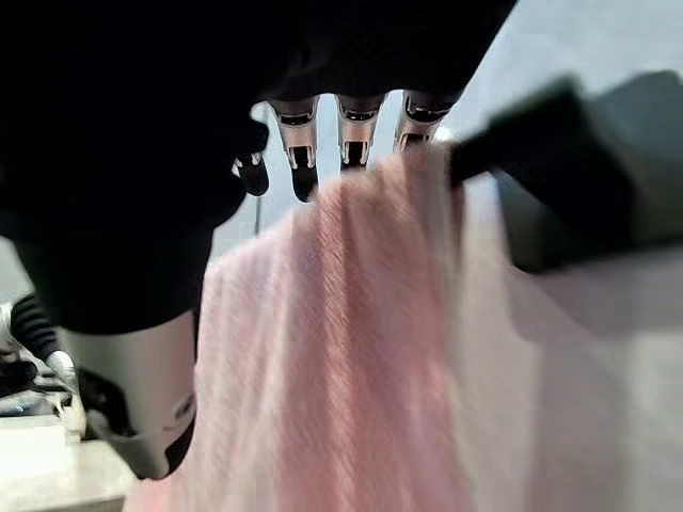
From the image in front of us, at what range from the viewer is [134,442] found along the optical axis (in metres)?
0.07

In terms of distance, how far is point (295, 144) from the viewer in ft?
0.51

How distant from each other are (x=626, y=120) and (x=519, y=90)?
0.14 m

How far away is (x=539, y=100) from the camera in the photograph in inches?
3.18

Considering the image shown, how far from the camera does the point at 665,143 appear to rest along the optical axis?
0.10 m

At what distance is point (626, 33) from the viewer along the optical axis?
180 mm

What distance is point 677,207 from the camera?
0.10 meters

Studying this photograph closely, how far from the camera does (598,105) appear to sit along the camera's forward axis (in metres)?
0.12

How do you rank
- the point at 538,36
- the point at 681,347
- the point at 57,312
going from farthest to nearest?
the point at 538,36, the point at 681,347, the point at 57,312

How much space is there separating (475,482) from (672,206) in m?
0.12

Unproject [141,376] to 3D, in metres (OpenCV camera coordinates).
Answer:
(-0.036, 0.020, 0.066)

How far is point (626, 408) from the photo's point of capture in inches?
4.12

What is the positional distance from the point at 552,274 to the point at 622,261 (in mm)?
20

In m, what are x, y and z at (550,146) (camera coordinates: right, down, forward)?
(0.056, -0.031, 0.085)

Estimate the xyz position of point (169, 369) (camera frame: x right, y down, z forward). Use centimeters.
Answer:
(-3.3, 2.0, 7.1)

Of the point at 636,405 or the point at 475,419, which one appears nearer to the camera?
the point at 636,405

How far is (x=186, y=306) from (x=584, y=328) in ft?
0.42

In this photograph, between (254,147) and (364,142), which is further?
(364,142)

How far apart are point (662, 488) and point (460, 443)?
63 mm

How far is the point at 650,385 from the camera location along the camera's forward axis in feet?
0.33

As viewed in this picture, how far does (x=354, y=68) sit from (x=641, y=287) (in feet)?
0.36

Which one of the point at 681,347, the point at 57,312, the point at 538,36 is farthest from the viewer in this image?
the point at 538,36

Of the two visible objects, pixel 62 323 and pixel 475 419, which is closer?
pixel 62 323
